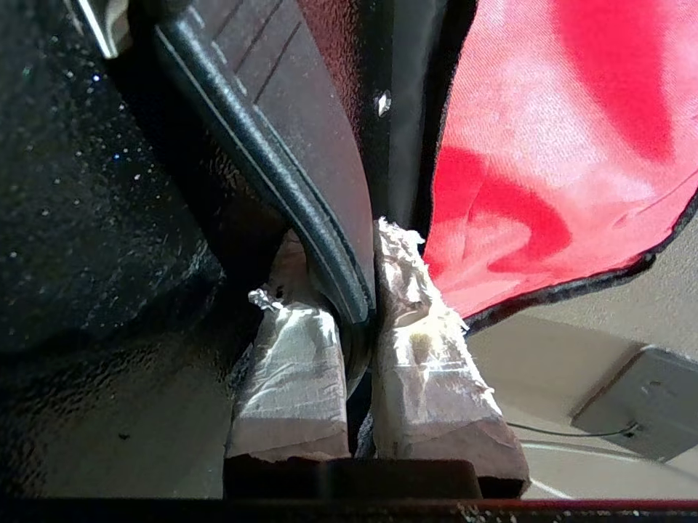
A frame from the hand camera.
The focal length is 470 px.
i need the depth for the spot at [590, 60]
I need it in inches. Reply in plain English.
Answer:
The spot at [590, 60] lies at roughly 7.9 in from the camera.
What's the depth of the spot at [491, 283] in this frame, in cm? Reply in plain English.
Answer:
The spot at [491, 283] is at a depth of 26.0 cm.
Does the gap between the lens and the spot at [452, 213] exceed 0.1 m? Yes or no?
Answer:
Yes
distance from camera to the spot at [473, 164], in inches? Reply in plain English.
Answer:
Looking through the camera, the spot at [473, 164] is about 9.0 in away.
